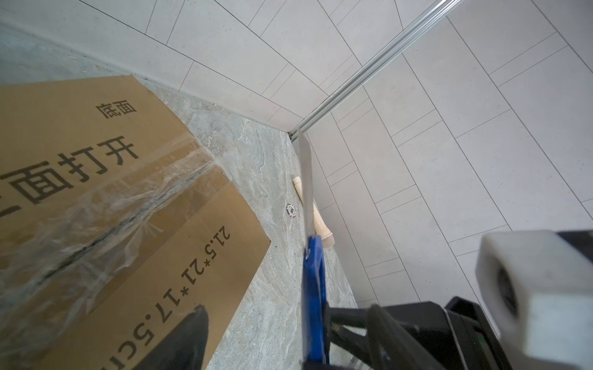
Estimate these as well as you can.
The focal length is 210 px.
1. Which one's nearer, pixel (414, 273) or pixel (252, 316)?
pixel (252, 316)
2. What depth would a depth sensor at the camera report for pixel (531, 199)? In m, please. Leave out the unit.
0.487
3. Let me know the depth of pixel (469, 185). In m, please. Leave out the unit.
0.554
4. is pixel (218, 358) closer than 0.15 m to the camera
nope
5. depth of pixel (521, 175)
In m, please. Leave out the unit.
0.495
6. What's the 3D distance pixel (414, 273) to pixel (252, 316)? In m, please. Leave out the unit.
0.524
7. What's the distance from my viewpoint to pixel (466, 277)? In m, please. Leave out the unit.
0.563
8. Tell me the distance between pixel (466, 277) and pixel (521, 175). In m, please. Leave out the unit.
0.273
